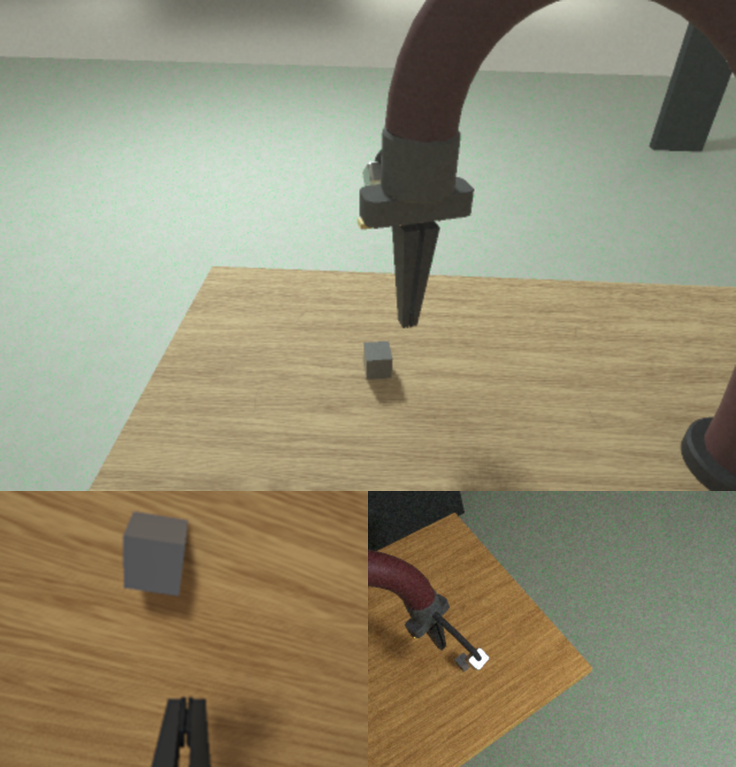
[INFO] camera range to the block at <154, 553>: 176 millimetres.
[INFO] camera range to point <129, 692>: 289 millimetres.
[INFO] camera-to-point <32, 638> distance: 258 millimetres.
[INFO] direct distance point <259, 538>–point <32, 638>: 172 millimetres.
[INFO] nearer the camera, point <300, 513> or point <63, 657>: Point <300, 513>.
[INFO] point <335, 692> z-depth: 274 millimetres.
[INFO] point <259, 538> camera depth: 198 millimetres.
[INFO] depth reading for point <7, 614>: 245 millimetres.
